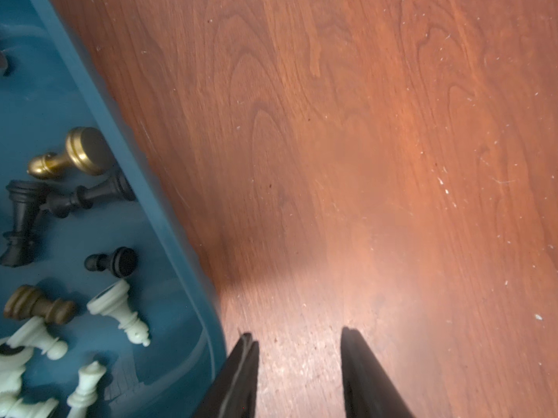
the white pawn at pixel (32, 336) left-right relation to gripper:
left
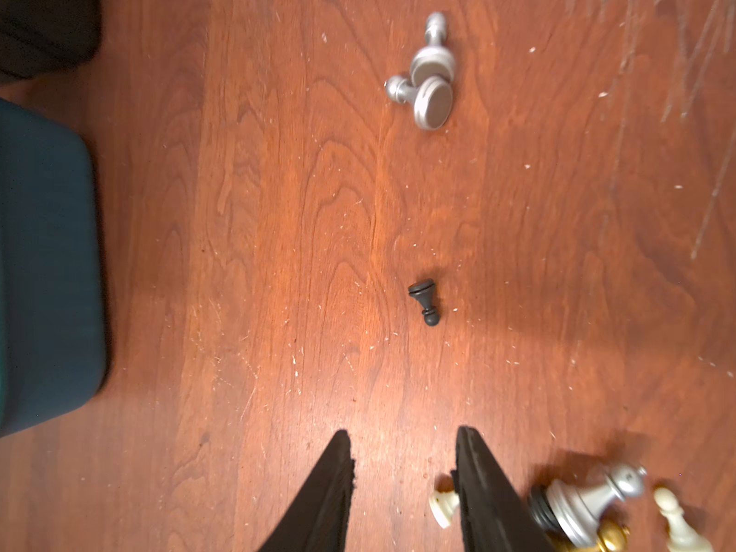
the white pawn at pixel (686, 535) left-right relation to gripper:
right
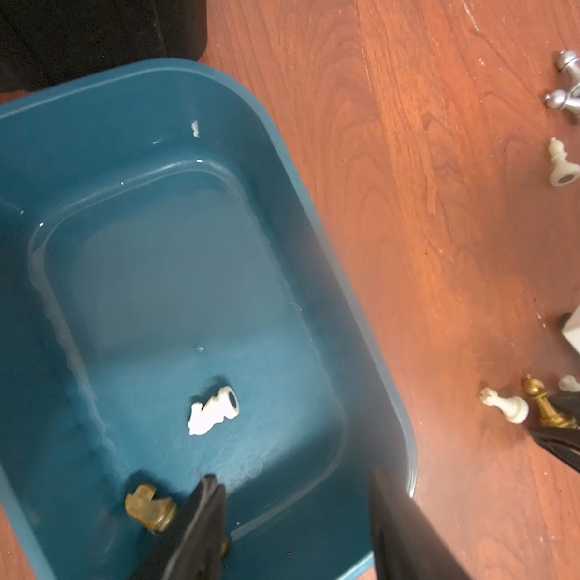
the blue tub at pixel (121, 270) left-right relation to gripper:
left
